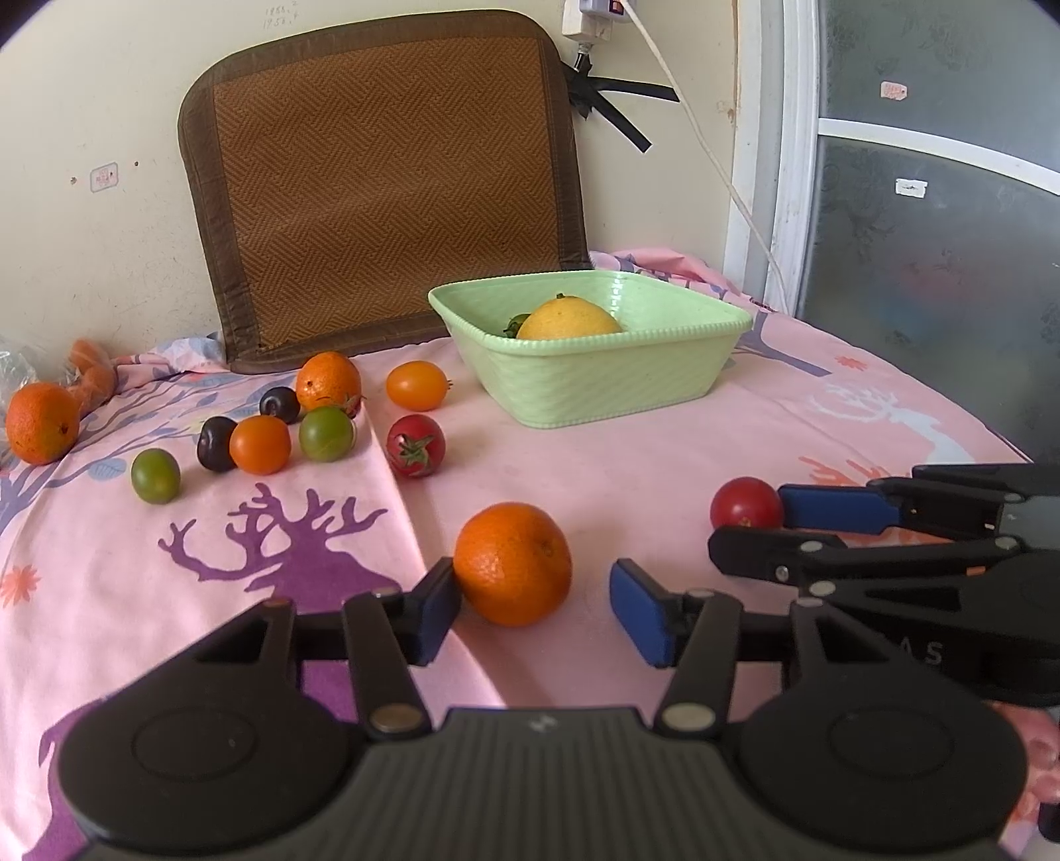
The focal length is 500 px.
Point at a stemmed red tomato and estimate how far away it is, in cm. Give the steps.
Position in the image: (415, 445)
Edge pixels: (415, 414), (415, 479)
Size in the image = 479 − 414 = 65 px
Real size ≈ 2.9 cm
Depth = focal length × real size ÷ size in the image = 500 × 2.9 ÷ 65 = 22.3 cm
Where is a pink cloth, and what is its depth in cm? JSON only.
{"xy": [595, 477], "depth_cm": 22.5}
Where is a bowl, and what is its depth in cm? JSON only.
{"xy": [599, 383], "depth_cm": 24.9}
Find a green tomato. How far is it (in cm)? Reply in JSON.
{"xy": [155, 475], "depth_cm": 18.9}
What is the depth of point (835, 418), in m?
0.28
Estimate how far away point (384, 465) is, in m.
0.21
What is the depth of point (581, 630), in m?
0.15
